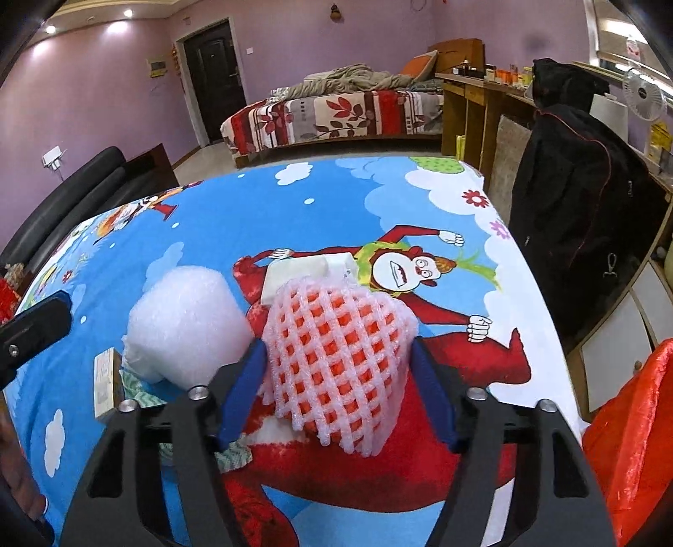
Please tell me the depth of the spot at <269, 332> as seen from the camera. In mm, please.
119mm
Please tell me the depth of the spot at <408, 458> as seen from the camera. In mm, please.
110mm
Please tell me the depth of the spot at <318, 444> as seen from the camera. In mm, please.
122mm
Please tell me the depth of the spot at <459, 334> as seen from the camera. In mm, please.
159mm
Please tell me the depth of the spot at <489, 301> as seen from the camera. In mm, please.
173mm
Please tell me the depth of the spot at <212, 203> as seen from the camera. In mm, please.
349mm
